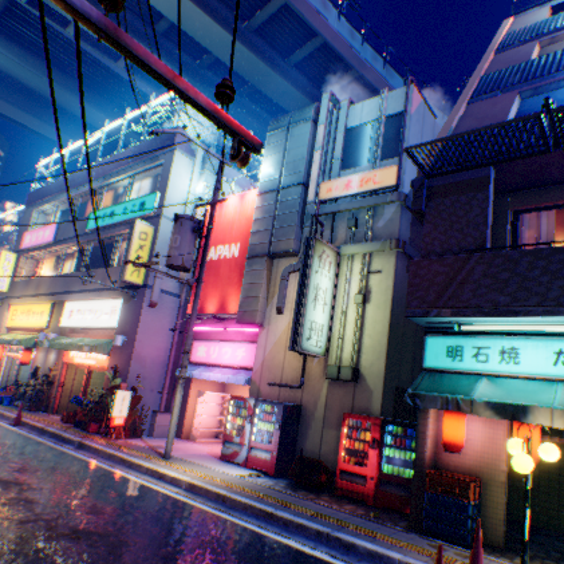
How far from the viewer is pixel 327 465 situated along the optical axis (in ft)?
38.9

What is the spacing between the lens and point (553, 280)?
705 cm

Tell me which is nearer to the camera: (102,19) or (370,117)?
(102,19)

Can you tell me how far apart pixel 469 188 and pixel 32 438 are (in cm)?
1480

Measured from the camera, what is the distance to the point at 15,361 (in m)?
25.9

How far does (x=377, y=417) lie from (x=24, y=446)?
10234 mm

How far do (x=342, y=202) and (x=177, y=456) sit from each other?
9499mm

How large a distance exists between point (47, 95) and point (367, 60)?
26.9m

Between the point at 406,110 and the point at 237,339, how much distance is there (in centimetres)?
978

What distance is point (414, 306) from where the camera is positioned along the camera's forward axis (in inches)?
335

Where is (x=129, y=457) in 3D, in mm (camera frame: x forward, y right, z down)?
(11859, -4267, 4957)

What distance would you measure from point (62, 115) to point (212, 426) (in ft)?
127

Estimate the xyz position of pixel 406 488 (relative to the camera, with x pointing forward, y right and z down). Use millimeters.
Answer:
(9453, 2891, 4785)

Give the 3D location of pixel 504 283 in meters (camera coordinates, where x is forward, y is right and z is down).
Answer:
(7.55, 4.00, 0.04)

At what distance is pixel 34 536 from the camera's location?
20.2 ft

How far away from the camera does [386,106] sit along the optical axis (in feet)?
47.2

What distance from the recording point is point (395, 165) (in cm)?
1307

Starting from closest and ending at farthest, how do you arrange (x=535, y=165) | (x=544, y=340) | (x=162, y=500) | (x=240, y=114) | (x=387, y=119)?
(x=544, y=340), (x=535, y=165), (x=162, y=500), (x=387, y=119), (x=240, y=114)

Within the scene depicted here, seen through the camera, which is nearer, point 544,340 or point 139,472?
point 544,340

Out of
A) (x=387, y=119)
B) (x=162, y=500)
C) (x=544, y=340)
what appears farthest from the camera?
(x=387, y=119)

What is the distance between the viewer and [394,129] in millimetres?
13971

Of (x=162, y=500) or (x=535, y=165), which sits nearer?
(x=535, y=165)

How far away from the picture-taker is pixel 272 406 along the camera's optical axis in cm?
1276
